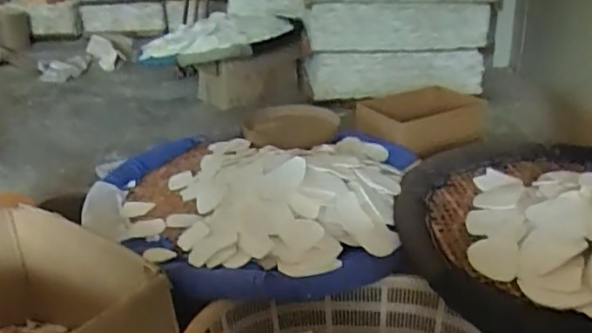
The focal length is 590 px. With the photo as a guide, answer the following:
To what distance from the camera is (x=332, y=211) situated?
4.160ft

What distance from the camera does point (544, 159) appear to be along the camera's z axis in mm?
1563

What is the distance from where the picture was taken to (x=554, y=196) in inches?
48.65

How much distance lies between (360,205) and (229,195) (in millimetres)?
343

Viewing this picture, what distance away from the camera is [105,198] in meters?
1.605

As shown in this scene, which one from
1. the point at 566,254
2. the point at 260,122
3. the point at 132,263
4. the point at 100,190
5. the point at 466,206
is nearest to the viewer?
the point at 566,254

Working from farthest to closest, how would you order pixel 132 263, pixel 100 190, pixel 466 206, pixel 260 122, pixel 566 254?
pixel 260 122, pixel 100 190, pixel 466 206, pixel 132 263, pixel 566 254

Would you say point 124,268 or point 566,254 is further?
point 124,268

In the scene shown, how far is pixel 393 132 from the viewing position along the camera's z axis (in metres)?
2.063

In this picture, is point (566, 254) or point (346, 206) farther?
point (346, 206)

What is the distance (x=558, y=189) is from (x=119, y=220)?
3.398 feet

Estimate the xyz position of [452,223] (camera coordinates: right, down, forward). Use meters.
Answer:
(0.344, 0.125, 1.300)

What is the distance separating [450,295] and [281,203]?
1.312 feet

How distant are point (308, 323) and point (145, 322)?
0.348 m

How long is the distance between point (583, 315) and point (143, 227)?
39.38 inches

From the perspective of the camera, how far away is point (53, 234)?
4.375 feet

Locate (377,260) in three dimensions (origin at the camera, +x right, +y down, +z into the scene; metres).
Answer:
(0.166, 0.191, 1.209)

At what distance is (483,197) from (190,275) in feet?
2.328

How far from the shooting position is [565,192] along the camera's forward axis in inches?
48.11

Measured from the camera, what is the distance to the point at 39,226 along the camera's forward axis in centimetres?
135.6

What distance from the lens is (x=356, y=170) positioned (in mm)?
1419

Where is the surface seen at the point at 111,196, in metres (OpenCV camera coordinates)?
(-0.503, 0.082, 1.608)

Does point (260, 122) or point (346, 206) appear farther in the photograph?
point (260, 122)
